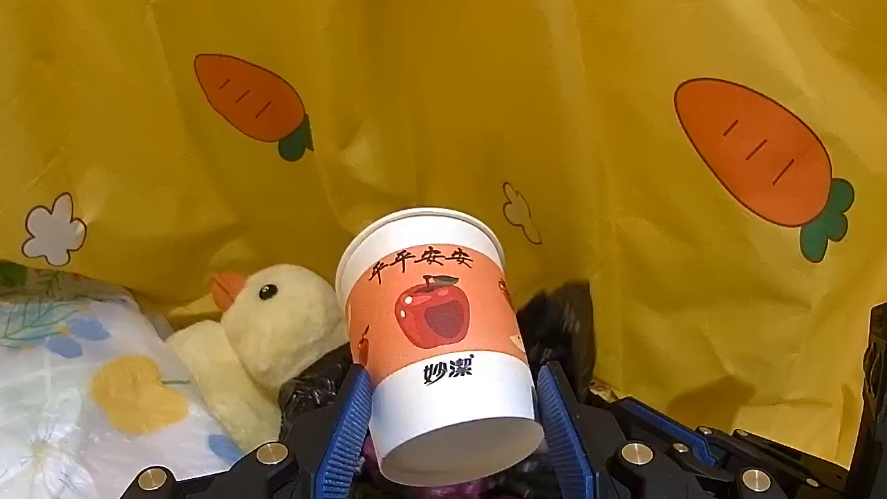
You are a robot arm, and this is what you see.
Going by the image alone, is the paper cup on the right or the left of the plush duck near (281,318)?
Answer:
right
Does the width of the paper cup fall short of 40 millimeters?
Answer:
no
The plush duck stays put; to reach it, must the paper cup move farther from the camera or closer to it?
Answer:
farther
